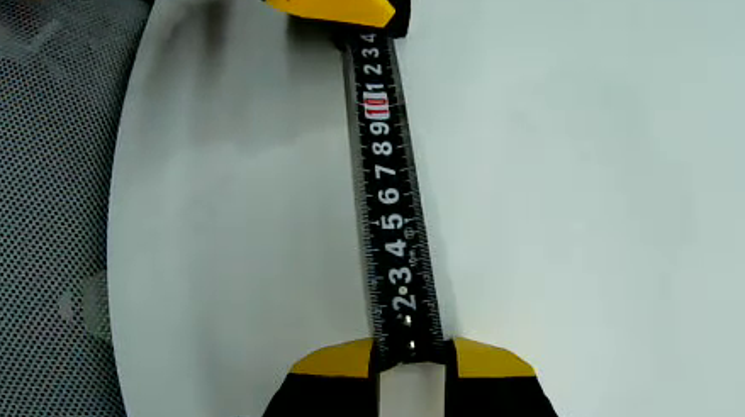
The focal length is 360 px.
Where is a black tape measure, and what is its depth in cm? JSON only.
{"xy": [406, 331], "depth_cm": 10.5}
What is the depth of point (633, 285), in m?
0.124
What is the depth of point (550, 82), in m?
0.158
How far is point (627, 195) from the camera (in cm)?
13.7
